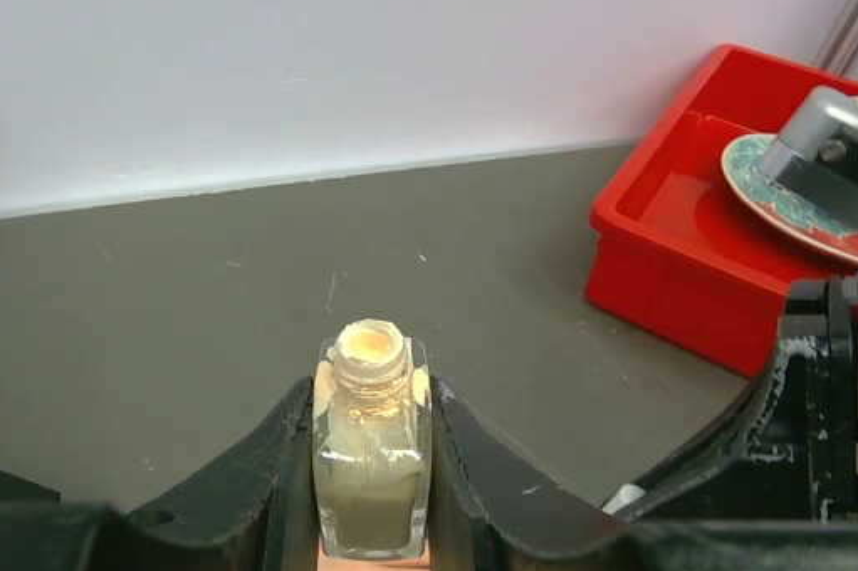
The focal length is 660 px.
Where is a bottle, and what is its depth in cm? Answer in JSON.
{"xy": [370, 392], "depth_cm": 10.9}
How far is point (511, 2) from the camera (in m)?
0.555
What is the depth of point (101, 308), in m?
0.416
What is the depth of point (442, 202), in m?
0.547
